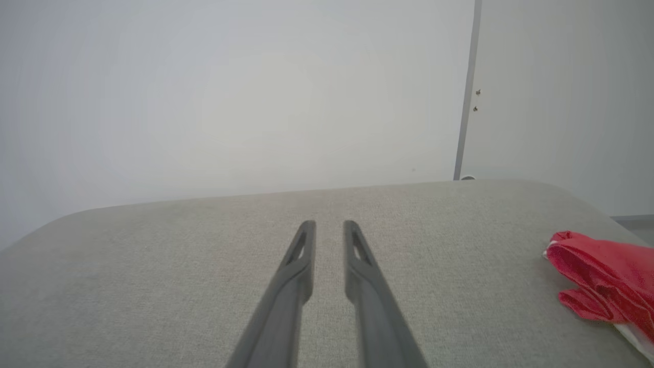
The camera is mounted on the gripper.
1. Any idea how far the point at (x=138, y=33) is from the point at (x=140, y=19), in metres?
Estimated: 0.029 metres.
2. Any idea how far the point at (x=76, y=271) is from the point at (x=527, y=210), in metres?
Estimated: 0.642 metres.
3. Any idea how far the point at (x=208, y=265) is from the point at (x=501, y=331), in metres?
Estimated: 0.312 metres.
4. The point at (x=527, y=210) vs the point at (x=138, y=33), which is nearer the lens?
The point at (x=527, y=210) is nearer the lens.
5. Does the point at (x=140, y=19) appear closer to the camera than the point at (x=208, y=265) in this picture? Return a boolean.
False
